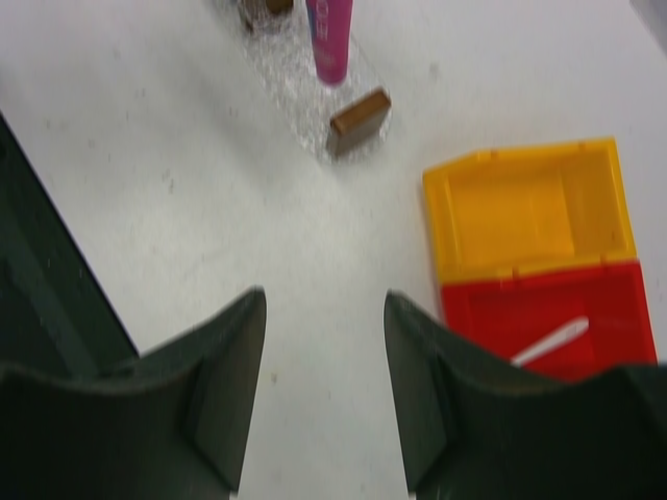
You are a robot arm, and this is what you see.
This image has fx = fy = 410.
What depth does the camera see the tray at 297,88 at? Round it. 0.46 meters
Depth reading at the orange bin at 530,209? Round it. 0.46 meters
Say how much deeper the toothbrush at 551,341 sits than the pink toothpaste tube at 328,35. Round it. 0.11 meters
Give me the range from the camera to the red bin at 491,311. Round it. 0.44 meters
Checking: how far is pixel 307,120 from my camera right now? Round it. 0.45 meters
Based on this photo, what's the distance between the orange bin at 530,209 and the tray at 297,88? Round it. 0.30 meters
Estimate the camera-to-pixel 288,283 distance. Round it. 0.44 meters
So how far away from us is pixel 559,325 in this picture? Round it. 0.45 meters
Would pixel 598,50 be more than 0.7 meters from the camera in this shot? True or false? False
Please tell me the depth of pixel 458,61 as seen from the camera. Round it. 0.47 meters
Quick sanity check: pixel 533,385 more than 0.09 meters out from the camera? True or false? False
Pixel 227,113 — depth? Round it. 0.45 meters
